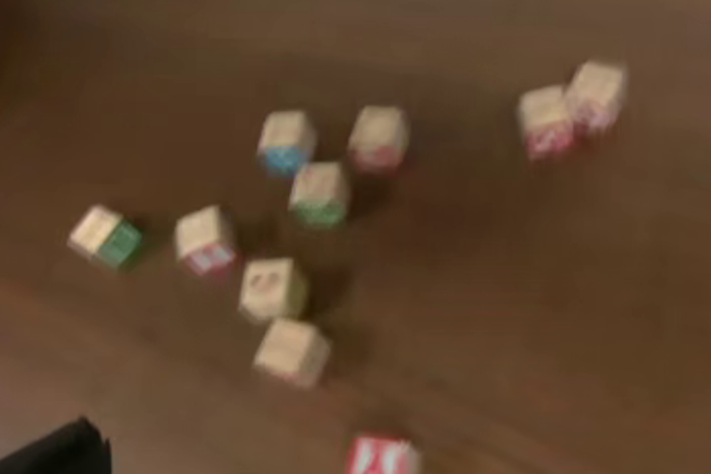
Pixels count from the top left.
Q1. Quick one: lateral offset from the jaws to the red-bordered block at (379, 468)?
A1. left: 2.4 cm

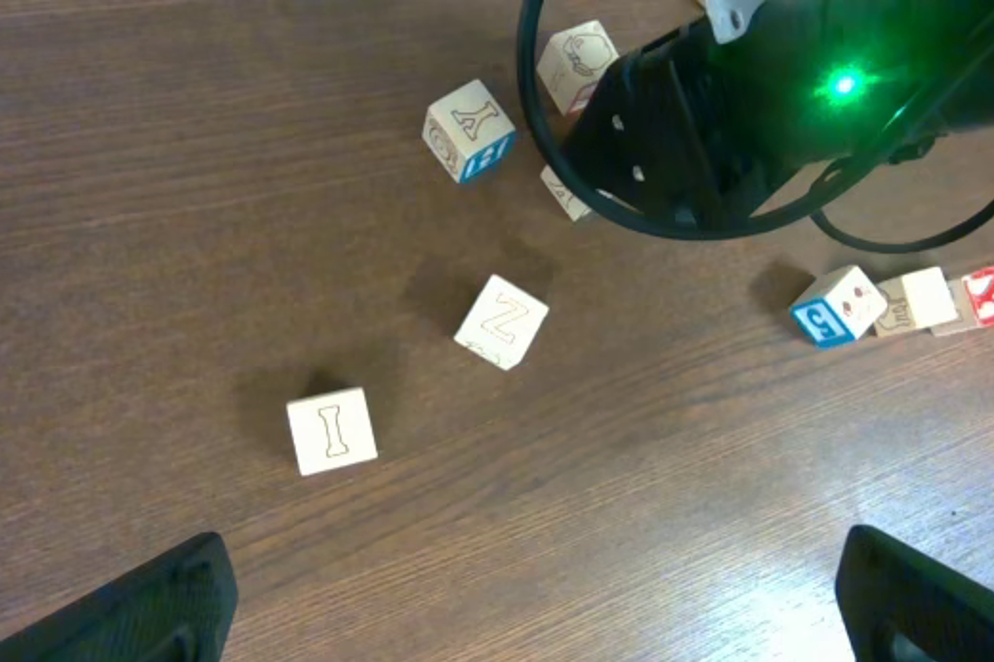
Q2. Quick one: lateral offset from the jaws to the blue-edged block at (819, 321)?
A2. right: 15.2 cm

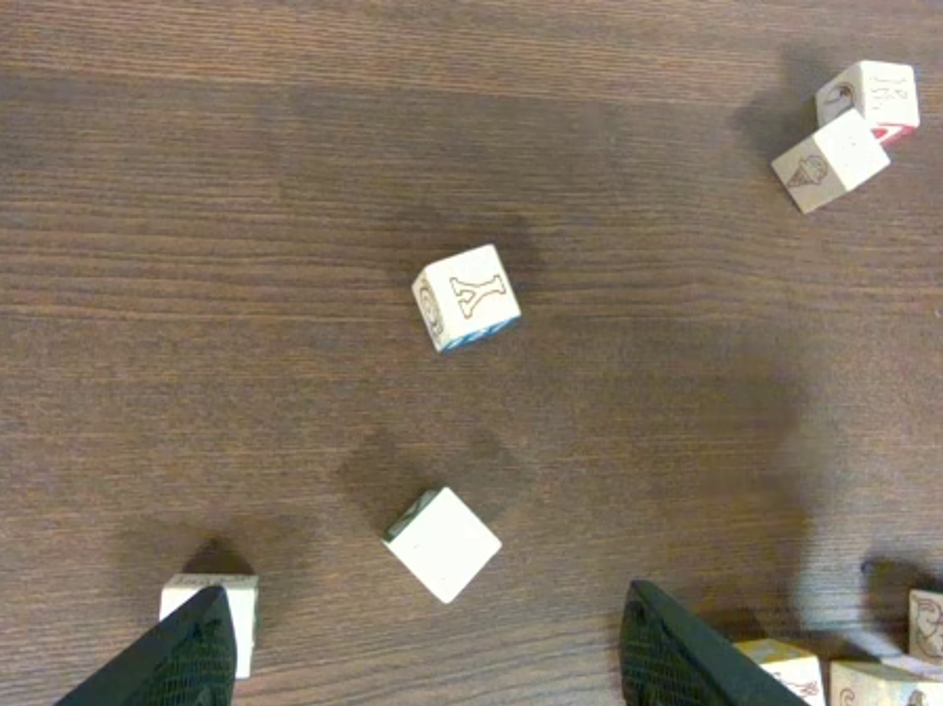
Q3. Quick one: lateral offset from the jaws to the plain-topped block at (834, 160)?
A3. right: 18.1 cm

